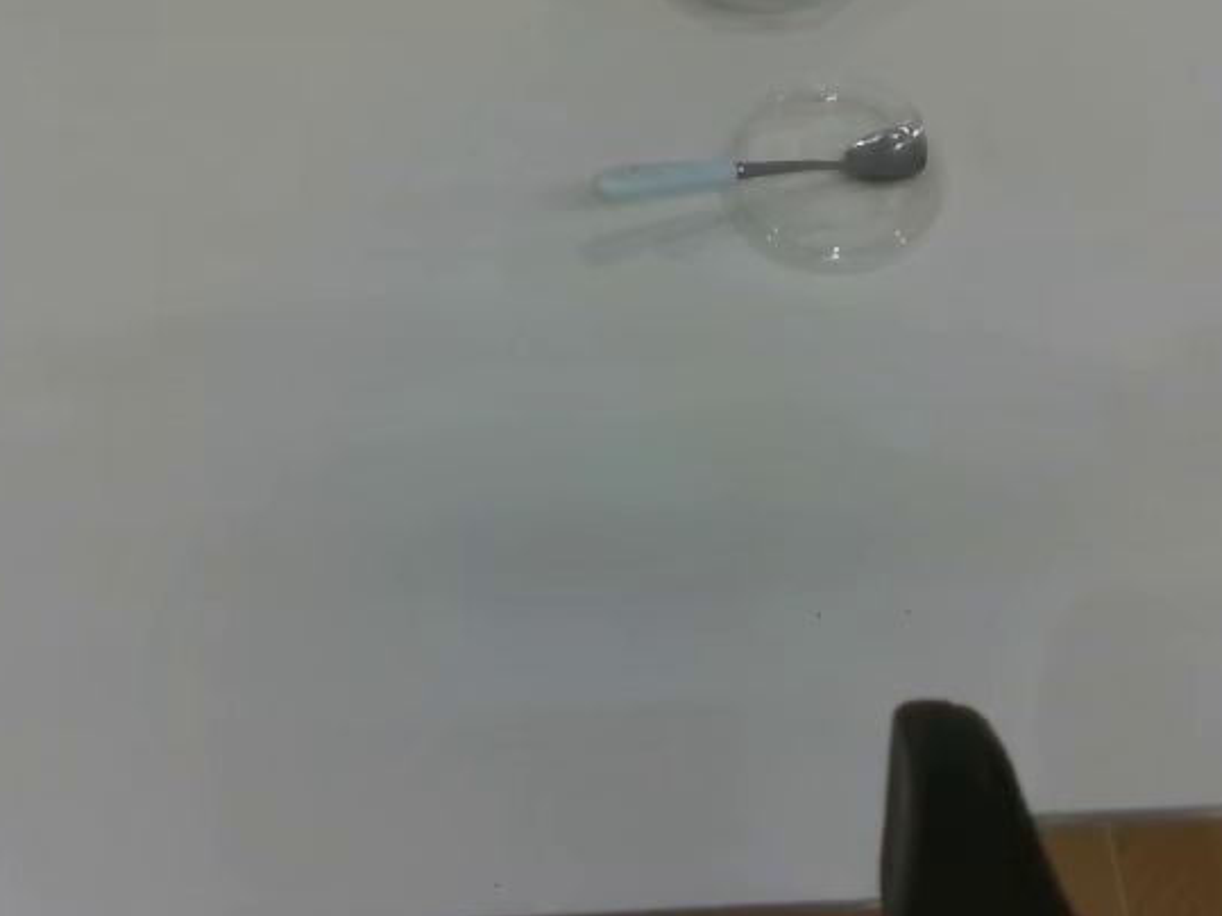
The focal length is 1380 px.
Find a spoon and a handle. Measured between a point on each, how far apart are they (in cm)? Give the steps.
Spoon: at (883, 157), depth ≈ 56.2 cm
Handle: at (663, 180), depth ≈ 56.1 cm
Offset across the image ≈ 8.9 cm
Depth offset = 56.2 - 56.1 = 0.1 cm
Distance = √(offset across the image² + depth offset²) = √(8.9² + 0.1²) = 8.9 cm
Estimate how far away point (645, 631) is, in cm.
48.2
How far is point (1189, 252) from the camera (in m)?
0.547
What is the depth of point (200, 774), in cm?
46.2
